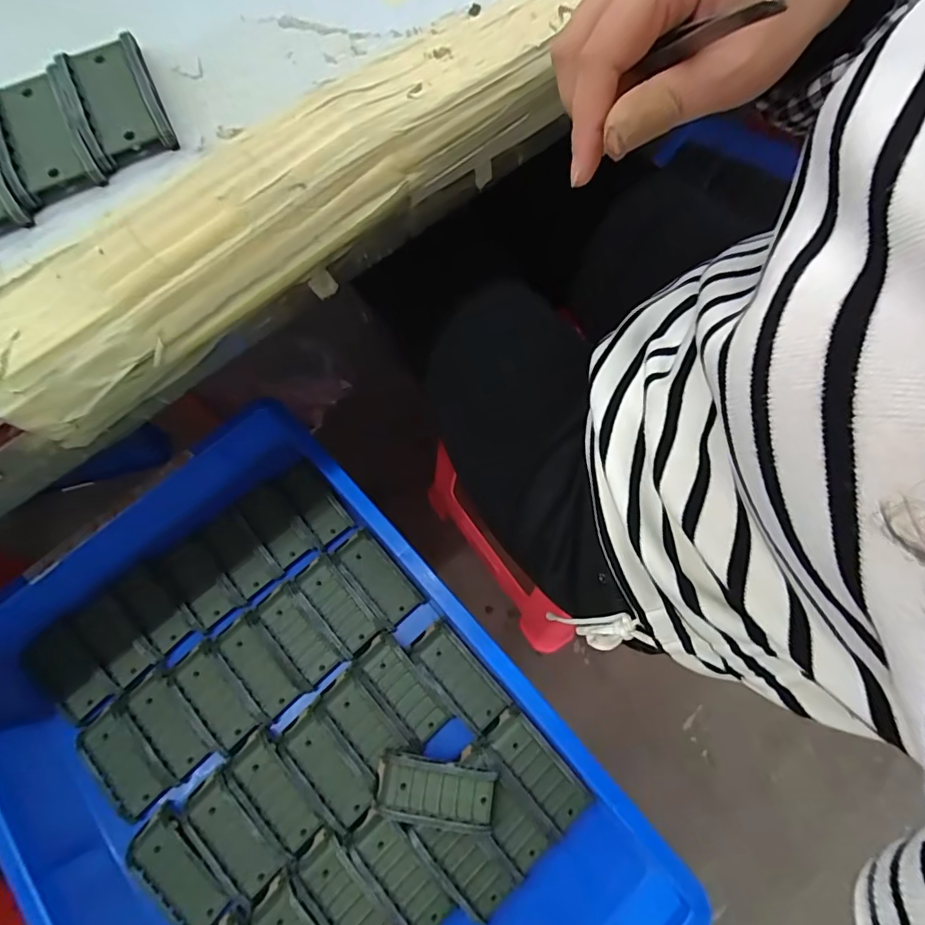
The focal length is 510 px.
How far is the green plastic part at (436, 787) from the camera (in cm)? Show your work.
Endpoints: (377, 783), (494, 799)
Actual size ≈ 9.6 cm
Size in pixels = sqrt((494 - 377)^2 + (799 - 783)^2) = 118 px
Depth = focal length * actual size / size in pixels = 510 * 9.6 / 118 = 41.5 cm
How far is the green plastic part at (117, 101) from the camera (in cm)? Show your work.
Endpoints: (94, 48), (139, 156)
Actual size ≈ 6.6 cm
Size in pixels = sqrt((139 - 94)^2 + (156 - 48)^2) = 117 px
Depth = focal length * actual size / size in pixels = 510 * 6.6 / 117 = 28.8 cm
